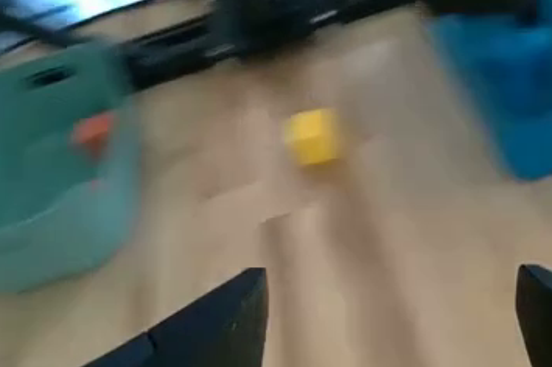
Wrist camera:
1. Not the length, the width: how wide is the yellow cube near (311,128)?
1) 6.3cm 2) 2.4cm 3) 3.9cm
3
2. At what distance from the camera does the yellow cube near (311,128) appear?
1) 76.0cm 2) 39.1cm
2
